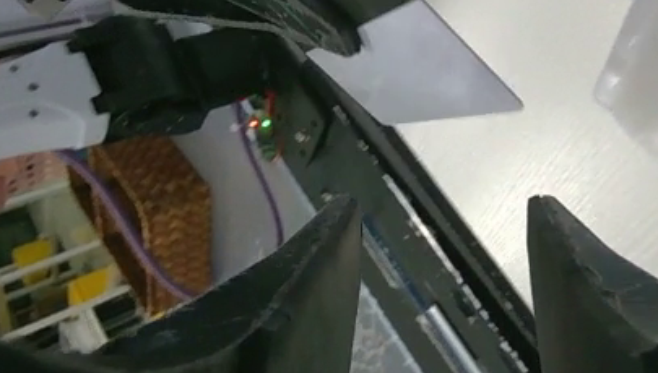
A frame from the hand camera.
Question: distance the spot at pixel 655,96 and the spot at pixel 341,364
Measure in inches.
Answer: 7.5 inches

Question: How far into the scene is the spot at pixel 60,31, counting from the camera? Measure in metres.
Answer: 0.833 metres

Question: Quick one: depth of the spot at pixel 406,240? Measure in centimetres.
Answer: 52.1 centimetres

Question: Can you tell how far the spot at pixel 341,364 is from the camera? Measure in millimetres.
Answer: 118 millimetres

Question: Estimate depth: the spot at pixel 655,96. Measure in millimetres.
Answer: 250 millimetres

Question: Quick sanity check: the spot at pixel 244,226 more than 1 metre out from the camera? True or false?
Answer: False

